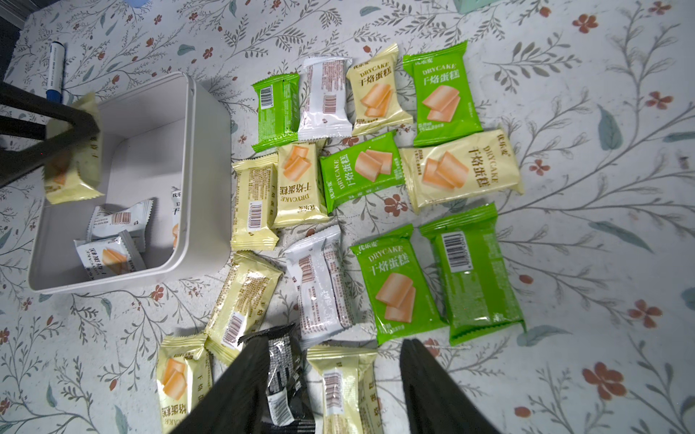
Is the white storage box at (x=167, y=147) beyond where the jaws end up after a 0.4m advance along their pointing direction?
no
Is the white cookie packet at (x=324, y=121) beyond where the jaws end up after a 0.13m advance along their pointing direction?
yes
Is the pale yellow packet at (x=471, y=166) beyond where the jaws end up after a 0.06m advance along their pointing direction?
yes
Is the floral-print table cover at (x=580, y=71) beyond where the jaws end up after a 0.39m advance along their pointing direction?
no
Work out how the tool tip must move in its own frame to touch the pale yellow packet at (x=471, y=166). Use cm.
Using the gripper's own axes, the move from the fingertips to the pale yellow packet at (x=471, y=166) is 10.3cm right, 3.4cm up and 12.1cm forward.
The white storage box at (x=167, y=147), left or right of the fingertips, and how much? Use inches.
Just about 8.5in left.
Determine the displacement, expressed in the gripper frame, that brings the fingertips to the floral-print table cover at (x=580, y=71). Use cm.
In the end effector's own frame, reaching the floral-print table cover at (x=580, y=71) takes a move of 19.5cm right, 9.5cm up and 16.2cm forward.
